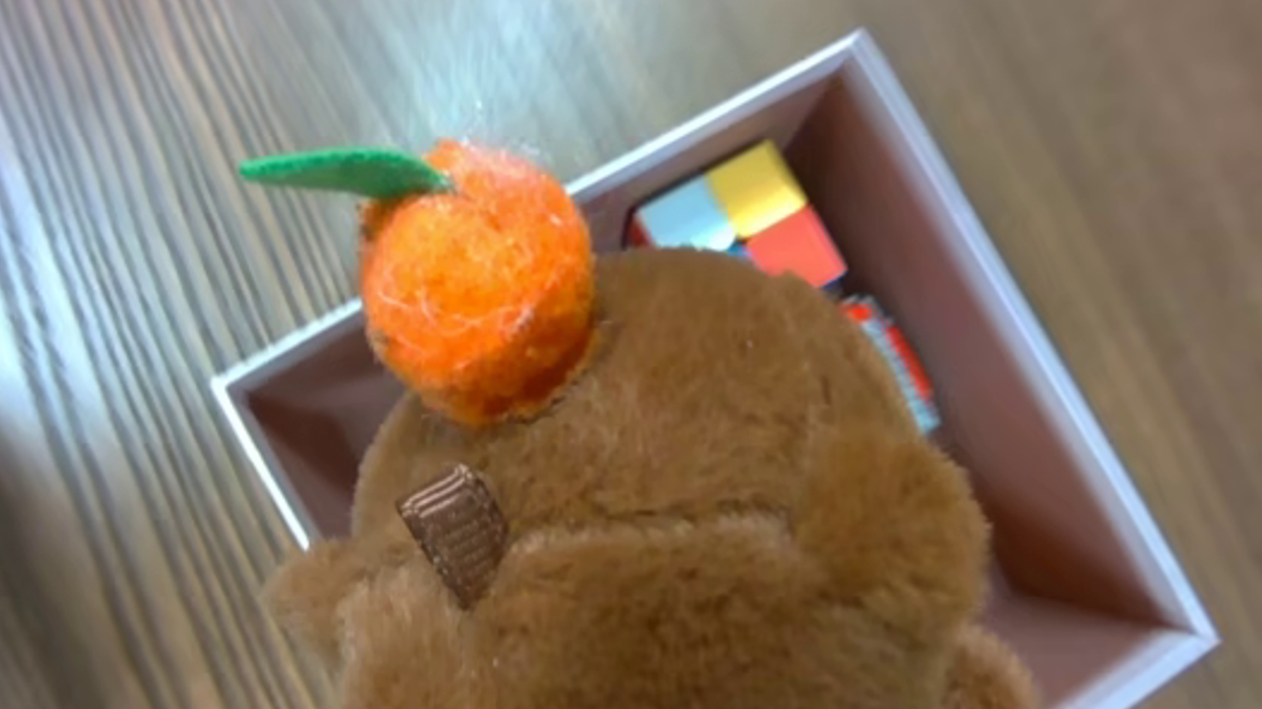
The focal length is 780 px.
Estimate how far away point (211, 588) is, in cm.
26.9
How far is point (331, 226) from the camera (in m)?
0.28
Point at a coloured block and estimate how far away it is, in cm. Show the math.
Location: (755, 188)
Edge pixels: (721, 208), (788, 171)
Apparent size = sqrt((788 - 721)**2 + (208 - 171)**2) = 77 px
True size ~ 2.5 cm
Depth = focal length * true size / apparent size = 780 * 2.5 / 77 = 25.3 cm
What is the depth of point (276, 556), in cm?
27.2
